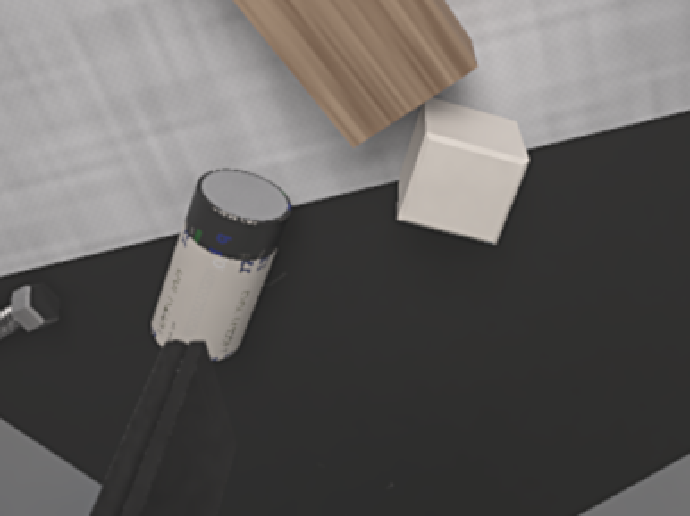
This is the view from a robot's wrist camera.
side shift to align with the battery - left: 6 cm
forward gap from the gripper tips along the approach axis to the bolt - 9 cm
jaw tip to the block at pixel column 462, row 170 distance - 9 cm
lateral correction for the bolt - left
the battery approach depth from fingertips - 8 cm
